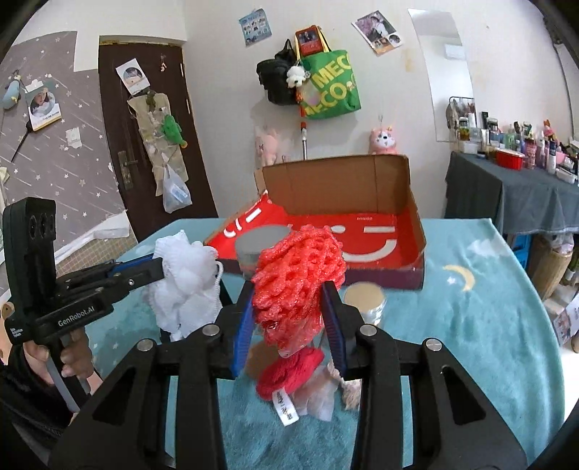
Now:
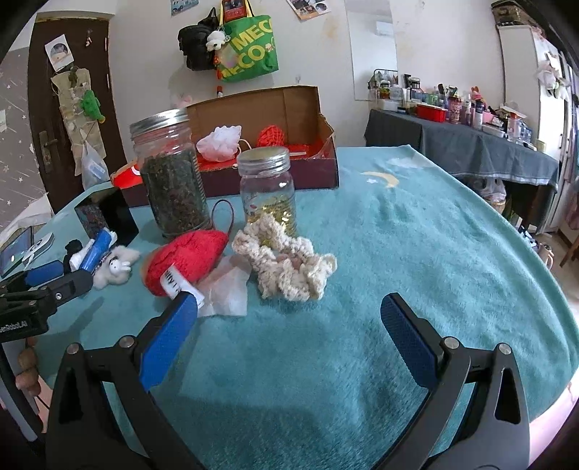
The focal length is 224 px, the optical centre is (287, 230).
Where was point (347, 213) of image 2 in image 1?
[424, 327]
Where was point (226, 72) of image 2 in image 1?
[309, 110]
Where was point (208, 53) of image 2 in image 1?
[290, 89]
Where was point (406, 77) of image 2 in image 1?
[484, 115]
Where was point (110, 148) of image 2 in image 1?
[193, 172]
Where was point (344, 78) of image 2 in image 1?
[425, 117]
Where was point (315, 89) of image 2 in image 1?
[406, 159]
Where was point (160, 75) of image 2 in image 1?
[241, 105]
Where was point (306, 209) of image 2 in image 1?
[390, 318]
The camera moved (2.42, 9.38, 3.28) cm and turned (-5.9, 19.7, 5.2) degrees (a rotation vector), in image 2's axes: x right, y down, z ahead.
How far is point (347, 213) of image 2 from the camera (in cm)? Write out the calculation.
Same point in image 1: (424, 327)
Lens distortion: too large to triangulate
Depth ≈ 22.4 cm
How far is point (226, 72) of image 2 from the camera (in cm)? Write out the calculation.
Same point in image 1: (309, 110)
Lens distortion: too large to triangulate
Depth ≈ 95.3 cm
